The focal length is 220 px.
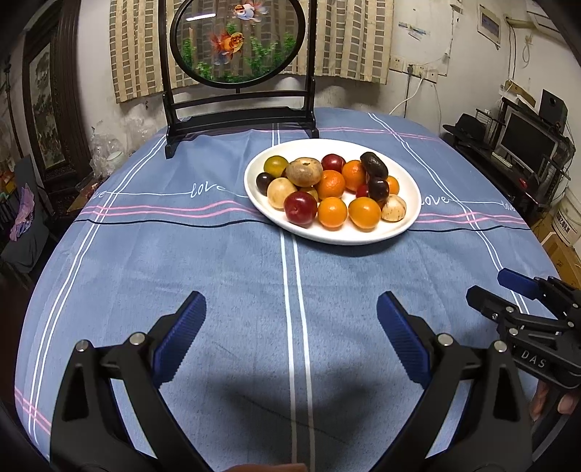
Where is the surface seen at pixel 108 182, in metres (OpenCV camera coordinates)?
(-0.365, -0.096, 0.331)

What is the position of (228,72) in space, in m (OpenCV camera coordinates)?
(-0.139, -0.358, 0.401)

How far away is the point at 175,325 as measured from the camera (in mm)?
77

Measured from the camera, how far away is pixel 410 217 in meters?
0.25

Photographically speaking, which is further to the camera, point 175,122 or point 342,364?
point 175,122

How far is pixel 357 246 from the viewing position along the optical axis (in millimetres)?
253

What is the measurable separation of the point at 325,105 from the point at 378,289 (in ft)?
3.69

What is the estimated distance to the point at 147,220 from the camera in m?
0.27

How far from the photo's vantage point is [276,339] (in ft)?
0.58

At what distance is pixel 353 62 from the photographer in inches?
30.38

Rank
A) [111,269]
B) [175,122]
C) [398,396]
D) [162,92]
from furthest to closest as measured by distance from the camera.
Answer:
1. [162,92]
2. [175,122]
3. [111,269]
4. [398,396]

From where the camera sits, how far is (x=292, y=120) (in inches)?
19.87

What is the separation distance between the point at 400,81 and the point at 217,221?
1.27 m

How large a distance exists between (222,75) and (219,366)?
53.6 cm

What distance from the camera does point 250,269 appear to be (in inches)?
9.09

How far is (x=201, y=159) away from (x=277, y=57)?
29.0cm

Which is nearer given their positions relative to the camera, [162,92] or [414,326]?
[414,326]

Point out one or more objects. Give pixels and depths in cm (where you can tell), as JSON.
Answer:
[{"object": "white oval plate", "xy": [254, 189]}, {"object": "blue checked cloth", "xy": [182, 254], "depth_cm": 23.8}, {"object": "monitor", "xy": [523, 142]}, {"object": "black-framed round goldfish screen", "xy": [238, 40]}]
